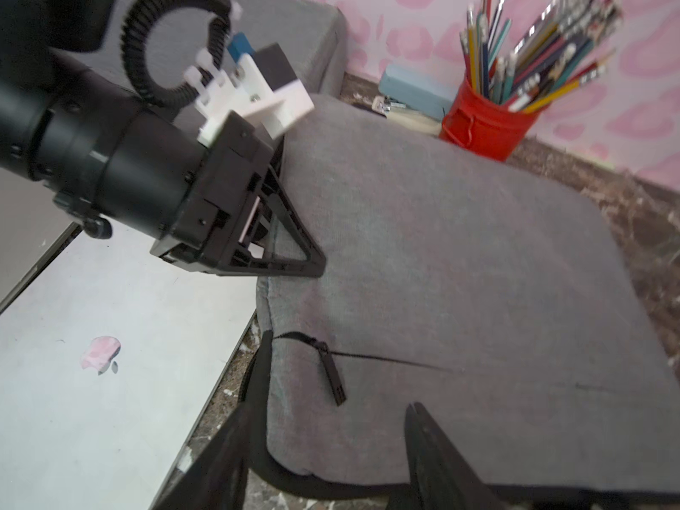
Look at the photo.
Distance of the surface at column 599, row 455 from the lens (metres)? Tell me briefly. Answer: Around 0.224 m.
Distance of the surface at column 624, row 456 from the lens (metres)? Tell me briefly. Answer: Around 0.229 m.
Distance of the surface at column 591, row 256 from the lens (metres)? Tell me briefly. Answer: Around 0.320 m.
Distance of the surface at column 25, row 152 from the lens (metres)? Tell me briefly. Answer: Around 0.111 m.
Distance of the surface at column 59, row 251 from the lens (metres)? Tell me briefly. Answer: Around 0.293 m.
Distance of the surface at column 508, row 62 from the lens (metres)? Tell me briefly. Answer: Around 0.306 m.
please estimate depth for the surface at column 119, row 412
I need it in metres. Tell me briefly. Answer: Somewhere near 0.233 m.
